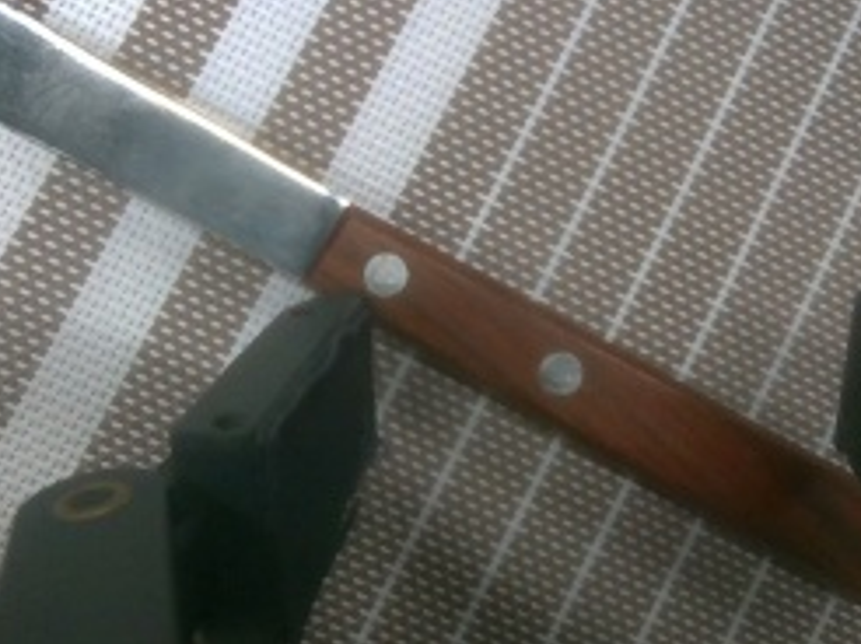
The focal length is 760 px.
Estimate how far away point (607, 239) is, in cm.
12.2
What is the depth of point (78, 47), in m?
0.111
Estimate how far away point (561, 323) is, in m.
0.115
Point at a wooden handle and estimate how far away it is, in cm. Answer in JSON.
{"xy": [782, 498], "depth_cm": 11.7}
